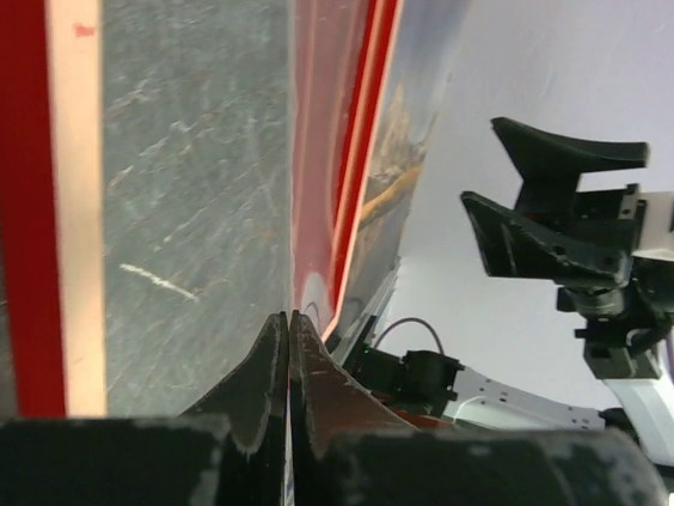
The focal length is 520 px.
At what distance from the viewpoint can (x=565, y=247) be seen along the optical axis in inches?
15.72

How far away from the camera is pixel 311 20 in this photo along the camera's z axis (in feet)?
0.94

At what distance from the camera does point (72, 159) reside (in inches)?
5.11

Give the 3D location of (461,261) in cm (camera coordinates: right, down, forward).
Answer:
(23.4, 1.6, 100.2)

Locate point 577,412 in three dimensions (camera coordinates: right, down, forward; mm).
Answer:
(313, 208, 696)

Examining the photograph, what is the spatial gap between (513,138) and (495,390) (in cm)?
40.5

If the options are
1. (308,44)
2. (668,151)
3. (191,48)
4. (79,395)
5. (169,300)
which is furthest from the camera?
(668,151)

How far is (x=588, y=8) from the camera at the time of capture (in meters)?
0.79

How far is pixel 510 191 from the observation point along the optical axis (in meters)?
0.92

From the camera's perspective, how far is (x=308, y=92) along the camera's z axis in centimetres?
31.4

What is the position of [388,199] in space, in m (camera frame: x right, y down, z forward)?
(0.058, -0.061, 0.601)

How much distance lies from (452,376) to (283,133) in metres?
0.54

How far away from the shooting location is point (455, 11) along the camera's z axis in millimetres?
608

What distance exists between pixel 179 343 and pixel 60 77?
0.497 feet

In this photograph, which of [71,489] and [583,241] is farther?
[583,241]

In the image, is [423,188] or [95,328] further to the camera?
[423,188]

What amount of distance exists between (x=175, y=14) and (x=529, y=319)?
955 mm

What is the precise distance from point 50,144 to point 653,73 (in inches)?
34.96

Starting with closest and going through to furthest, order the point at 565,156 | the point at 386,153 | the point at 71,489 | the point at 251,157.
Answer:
the point at 71,489, the point at 251,157, the point at 565,156, the point at 386,153

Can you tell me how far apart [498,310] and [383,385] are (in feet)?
1.23

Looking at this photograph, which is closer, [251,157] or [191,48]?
[191,48]

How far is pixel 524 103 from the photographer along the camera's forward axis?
2.820ft

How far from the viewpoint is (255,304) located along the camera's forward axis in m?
0.33
